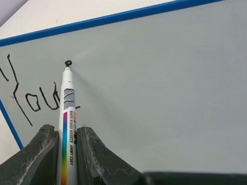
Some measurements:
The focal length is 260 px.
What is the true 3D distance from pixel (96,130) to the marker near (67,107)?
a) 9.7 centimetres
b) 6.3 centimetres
a
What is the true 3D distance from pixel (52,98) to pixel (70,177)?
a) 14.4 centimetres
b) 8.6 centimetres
a
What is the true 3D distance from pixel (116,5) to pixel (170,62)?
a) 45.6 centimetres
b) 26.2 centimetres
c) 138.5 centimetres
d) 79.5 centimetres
a
